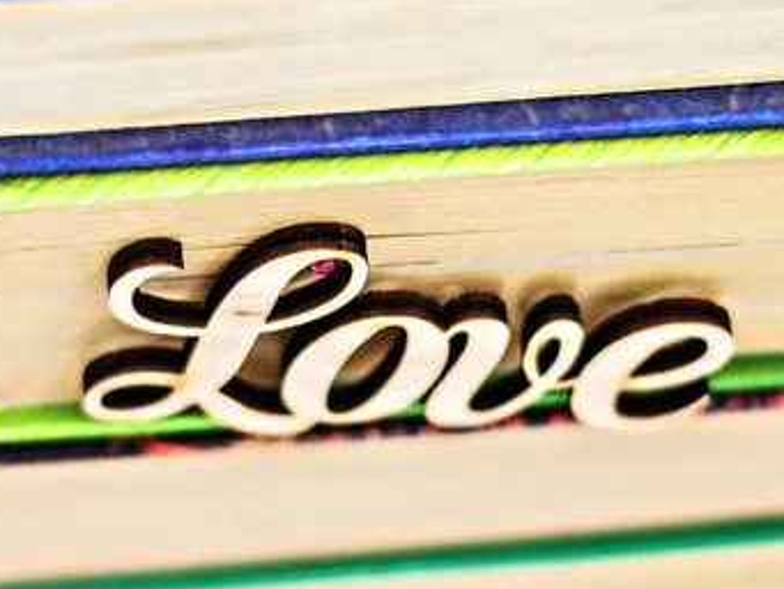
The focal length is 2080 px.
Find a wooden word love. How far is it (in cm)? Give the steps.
Position in the image: (405, 348)
Edge pixels: (93, 362), (723, 362)
Apparent span = 723 - 93 = 630 px
Real span: about 6.4 cm
Depth = focal length * real span / apparent span = 2080 * 6.4 / 630 = 21.1 cm
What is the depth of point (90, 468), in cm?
22.9
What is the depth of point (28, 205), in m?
0.192
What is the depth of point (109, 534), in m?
0.242
